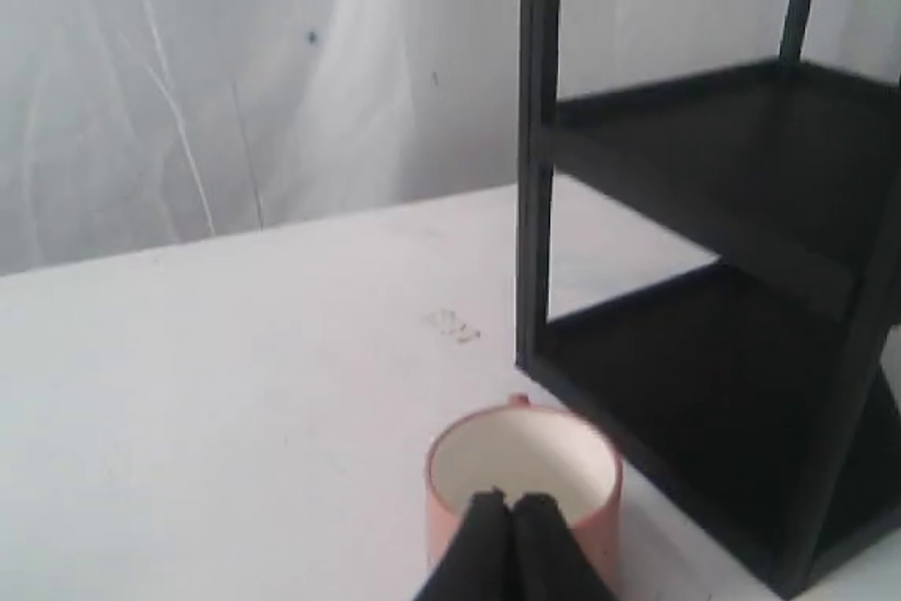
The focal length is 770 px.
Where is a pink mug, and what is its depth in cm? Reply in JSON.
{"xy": [514, 447], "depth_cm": 35.7}
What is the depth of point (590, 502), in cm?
34.8
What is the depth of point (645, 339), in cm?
54.1
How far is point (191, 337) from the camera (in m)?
0.565
